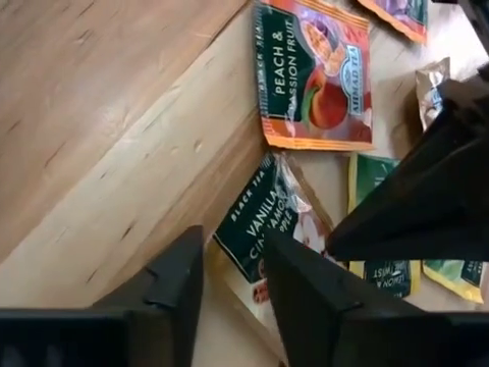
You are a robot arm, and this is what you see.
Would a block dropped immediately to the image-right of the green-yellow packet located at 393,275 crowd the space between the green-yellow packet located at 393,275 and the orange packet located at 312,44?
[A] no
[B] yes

[A] no

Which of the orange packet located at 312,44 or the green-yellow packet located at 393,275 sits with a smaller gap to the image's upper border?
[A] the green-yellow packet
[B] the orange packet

[B] the orange packet

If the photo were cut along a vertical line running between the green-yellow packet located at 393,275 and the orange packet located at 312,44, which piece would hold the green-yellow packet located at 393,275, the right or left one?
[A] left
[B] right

[B] right

